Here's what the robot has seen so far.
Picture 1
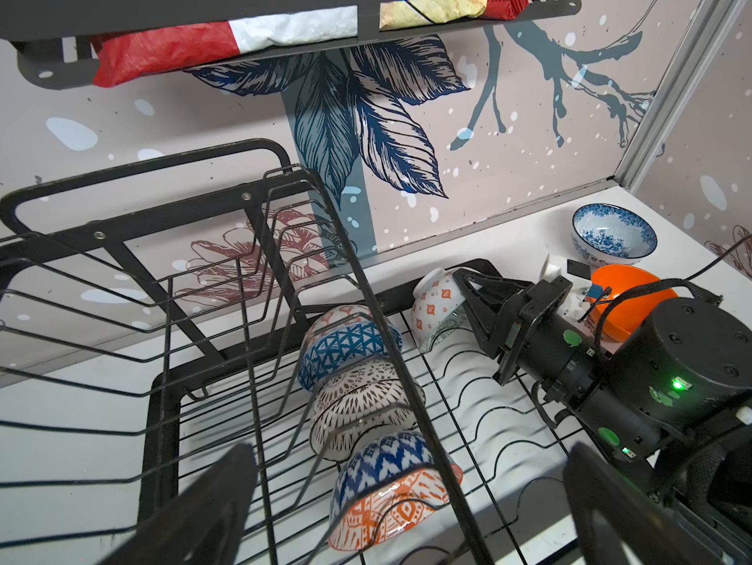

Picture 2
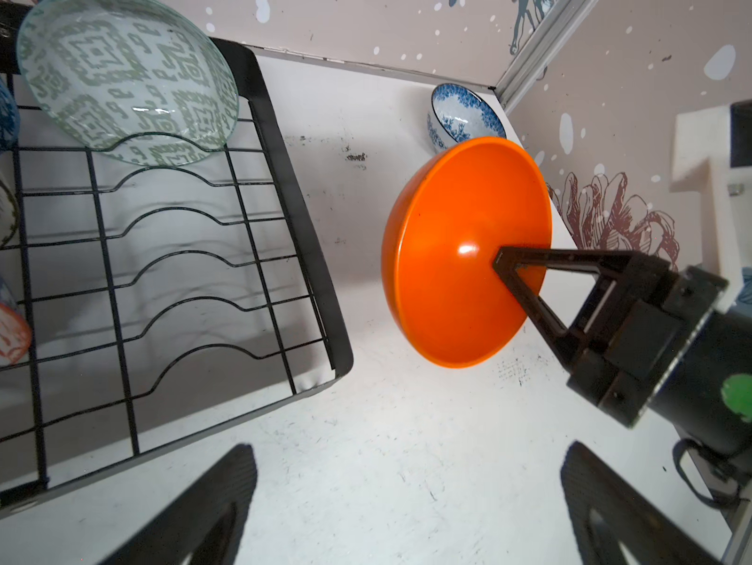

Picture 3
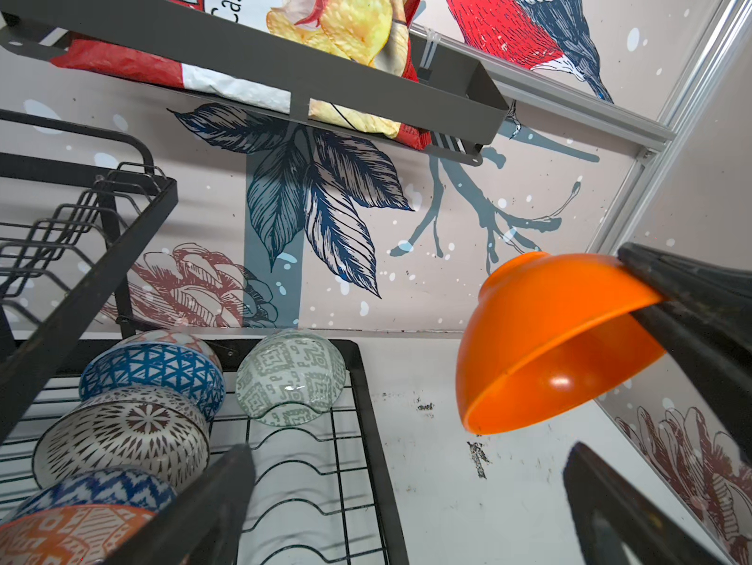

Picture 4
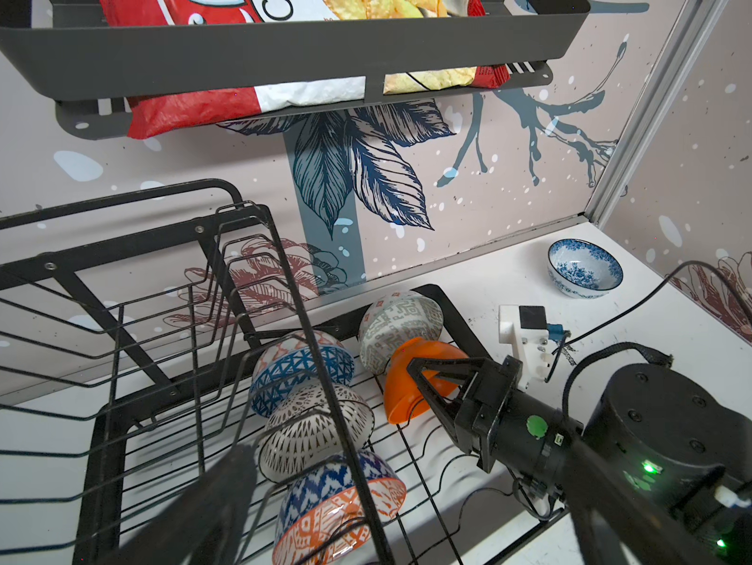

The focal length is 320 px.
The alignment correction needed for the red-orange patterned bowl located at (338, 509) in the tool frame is 5.0 cm to the left and 16.5 cm down.
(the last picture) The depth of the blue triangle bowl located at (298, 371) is 32.7 cm.
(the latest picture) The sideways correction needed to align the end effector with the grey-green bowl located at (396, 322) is 1.4 cm to the left.
